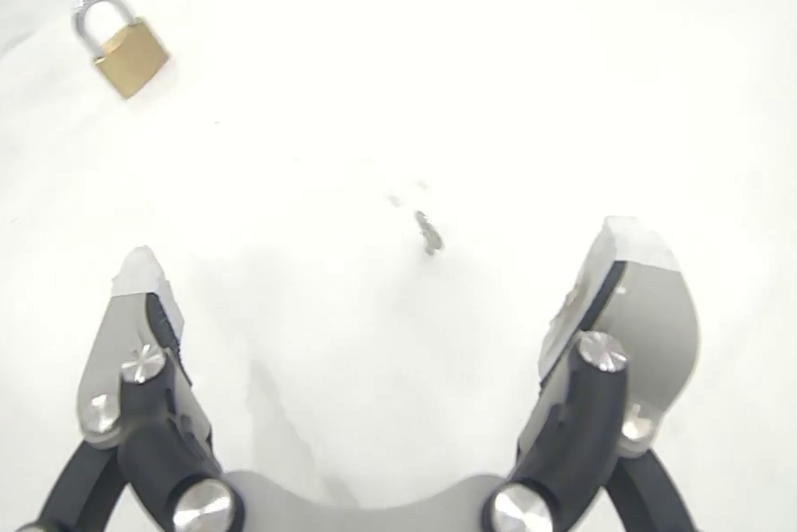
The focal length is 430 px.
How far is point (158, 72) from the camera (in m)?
0.295
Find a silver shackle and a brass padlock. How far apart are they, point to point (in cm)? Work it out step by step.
Silver shackle: pixel (81, 11), depth: about 25.5 cm
Brass padlock: pixel (130, 57), depth: about 27.9 cm
Difference in the image plane: about 2.8 cm
Depth difference = 27.9 - 25.5 = 2.4 cm
Total distance = sqrt(difference in the image plane^2 + depth difference^2) = sqrt(2.8^2 + 2.4^2) = 3.7 cm
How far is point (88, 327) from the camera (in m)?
0.214
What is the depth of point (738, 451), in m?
0.152
